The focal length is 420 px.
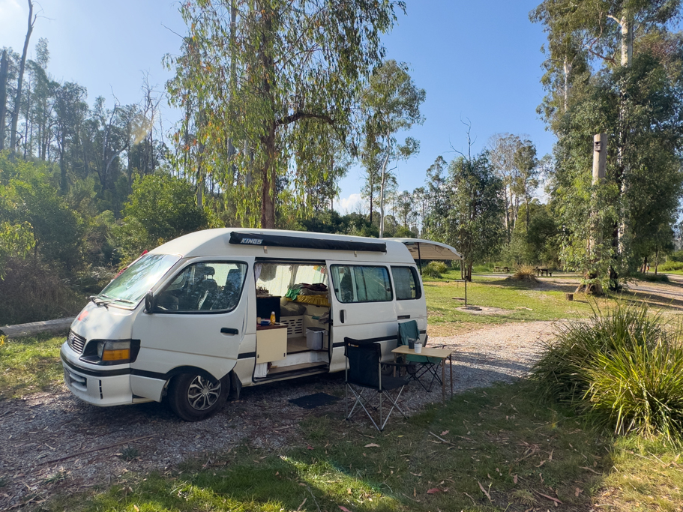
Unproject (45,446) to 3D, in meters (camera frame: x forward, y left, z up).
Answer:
(4.19, 3.00, -1.92)

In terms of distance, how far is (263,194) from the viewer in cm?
903

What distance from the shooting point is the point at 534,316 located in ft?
49.6

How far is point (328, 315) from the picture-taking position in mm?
6844

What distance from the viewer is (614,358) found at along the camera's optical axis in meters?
5.76

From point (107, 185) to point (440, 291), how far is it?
4151 cm

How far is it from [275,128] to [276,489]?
7.25 m

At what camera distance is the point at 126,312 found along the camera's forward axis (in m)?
4.58

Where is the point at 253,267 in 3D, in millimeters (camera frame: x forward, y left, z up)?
(5391, 1136, -153)

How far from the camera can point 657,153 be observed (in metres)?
19.7

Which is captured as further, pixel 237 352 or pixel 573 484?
pixel 237 352

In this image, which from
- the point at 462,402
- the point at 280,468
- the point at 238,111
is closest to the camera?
the point at 280,468

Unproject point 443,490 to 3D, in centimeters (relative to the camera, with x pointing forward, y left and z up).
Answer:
(382, -91, -209)

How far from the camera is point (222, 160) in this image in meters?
9.25

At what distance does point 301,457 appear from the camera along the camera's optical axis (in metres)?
4.24

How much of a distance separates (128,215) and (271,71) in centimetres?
1213

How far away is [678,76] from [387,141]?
62.2 ft

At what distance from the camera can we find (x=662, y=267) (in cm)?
5566

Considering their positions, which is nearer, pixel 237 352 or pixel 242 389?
pixel 237 352

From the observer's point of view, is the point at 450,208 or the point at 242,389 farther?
the point at 450,208

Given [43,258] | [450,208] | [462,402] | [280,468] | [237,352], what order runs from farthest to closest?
[450,208], [43,258], [462,402], [237,352], [280,468]

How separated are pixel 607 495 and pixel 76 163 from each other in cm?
5586

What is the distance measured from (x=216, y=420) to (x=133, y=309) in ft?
5.37
